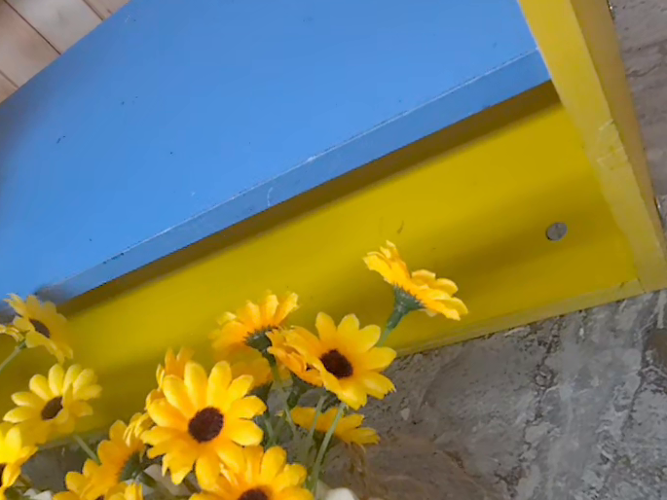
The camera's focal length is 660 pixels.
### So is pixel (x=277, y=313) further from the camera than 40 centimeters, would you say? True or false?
false

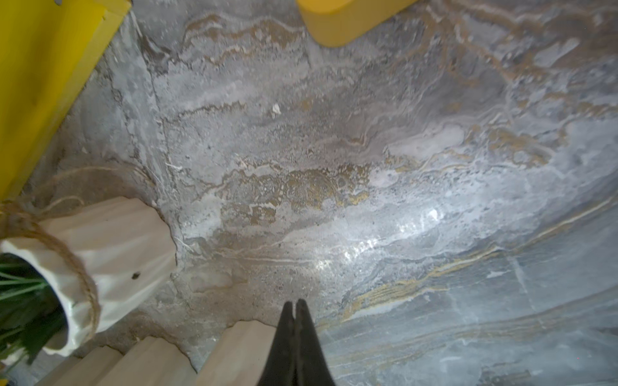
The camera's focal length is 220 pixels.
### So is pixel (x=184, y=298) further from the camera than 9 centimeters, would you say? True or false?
true

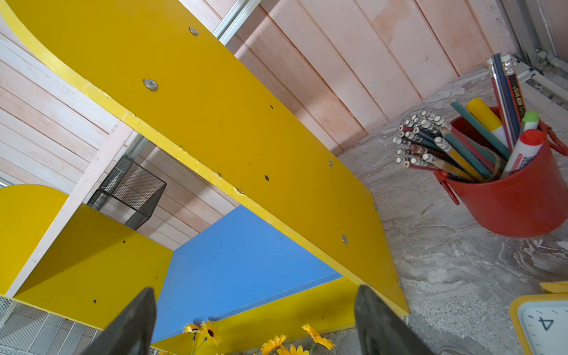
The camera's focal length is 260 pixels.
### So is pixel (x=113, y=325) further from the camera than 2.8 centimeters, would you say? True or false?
true

